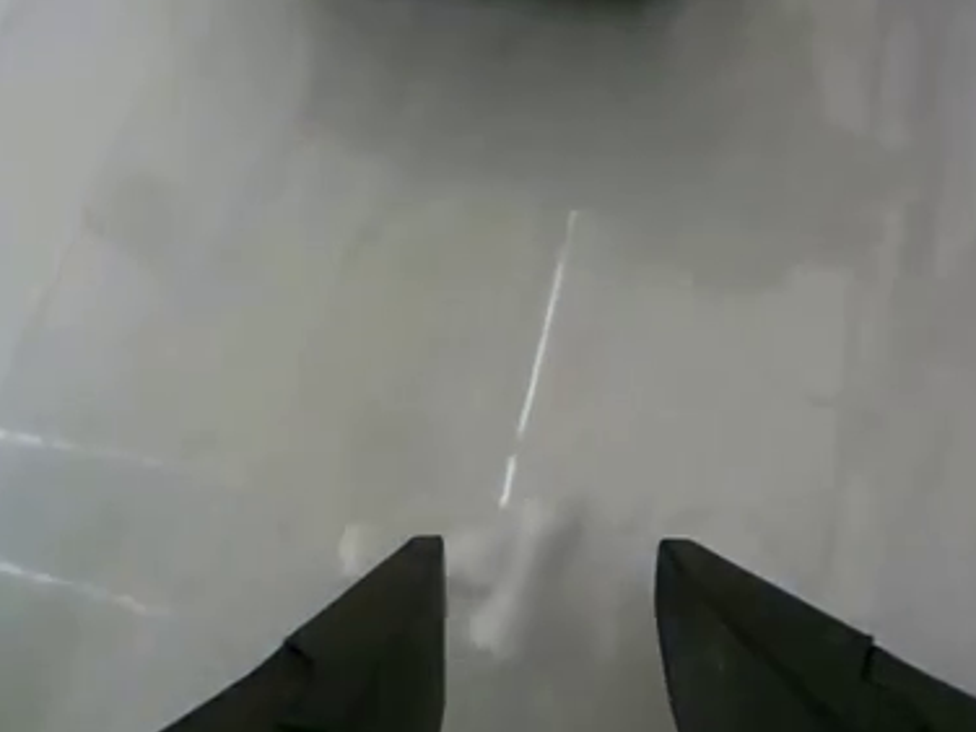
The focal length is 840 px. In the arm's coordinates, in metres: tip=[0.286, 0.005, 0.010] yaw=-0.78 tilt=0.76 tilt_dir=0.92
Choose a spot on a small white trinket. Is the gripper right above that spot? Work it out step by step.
Small white trinket: at (510, 572)
Where the gripper would land: (559, 598)
Gap right in the picture: about -0.007 m
Gap up in the picture: about 0.004 m
Picture right, in the arm's axes = (cos(yaw), sin(yaw)) = (cos(-0.78), sin(-0.78)) = (0.711, -0.703)
Picture up, in the arm's axes = (-sin(yaw), cos(yaw)) = (0.703, 0.711)
Move = gap right * picture right + gap up * picture up = -0.007 * (0.711, -0.703) + 0.004 * (0.703, 0.711) = (-0.002, 0.008) m
Goal = tip + move = (0.286, 0.005) + (-0.002, 0.008) = (0.284, 0.013) m
Length of the move = sqrt((-0.002)^2 + 0.008^2) = 0.008 m
Lined up (within 0.02 m)? 0.008 < 0.02, so yes
